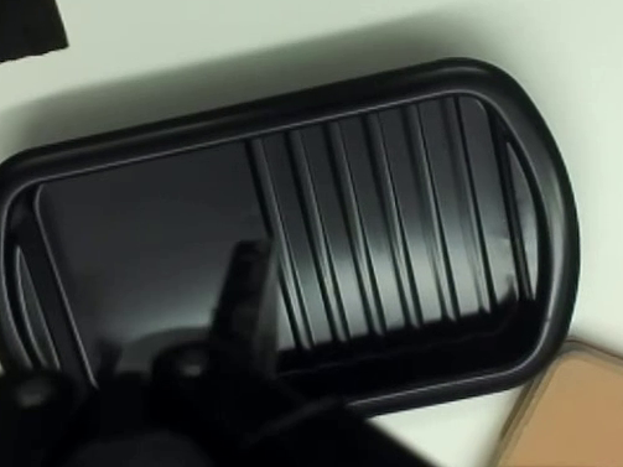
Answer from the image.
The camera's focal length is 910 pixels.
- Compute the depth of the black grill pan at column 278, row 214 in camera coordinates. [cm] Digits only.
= 40.9
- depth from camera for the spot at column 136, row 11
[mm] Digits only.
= 383
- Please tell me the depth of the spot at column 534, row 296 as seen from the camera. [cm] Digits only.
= 40.0
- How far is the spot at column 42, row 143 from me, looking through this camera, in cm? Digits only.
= 40.3
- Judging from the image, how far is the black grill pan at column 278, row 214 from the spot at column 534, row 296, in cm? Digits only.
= 11.9
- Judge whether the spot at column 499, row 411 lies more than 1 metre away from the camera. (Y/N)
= N.
